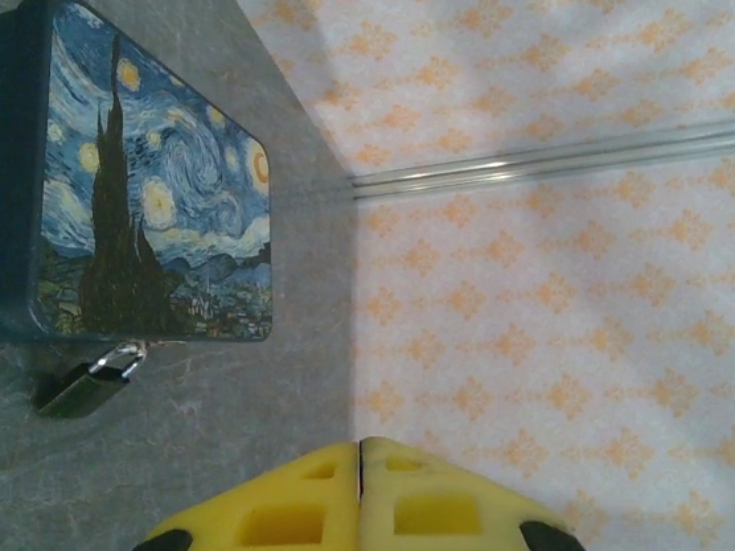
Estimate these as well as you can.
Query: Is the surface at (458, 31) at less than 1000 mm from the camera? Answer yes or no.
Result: Yes
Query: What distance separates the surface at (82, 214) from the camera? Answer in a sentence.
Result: The z-distance from the camera to the surface at (82, 214) is 188 mm.
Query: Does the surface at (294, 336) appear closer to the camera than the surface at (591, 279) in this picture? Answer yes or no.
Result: Yes
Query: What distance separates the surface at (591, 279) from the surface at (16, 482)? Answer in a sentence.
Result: A straight line from the surface at (591, 279) to the surface at (16, 482) would be 680 mm long.
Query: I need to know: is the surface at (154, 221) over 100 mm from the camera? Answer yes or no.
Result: Yes
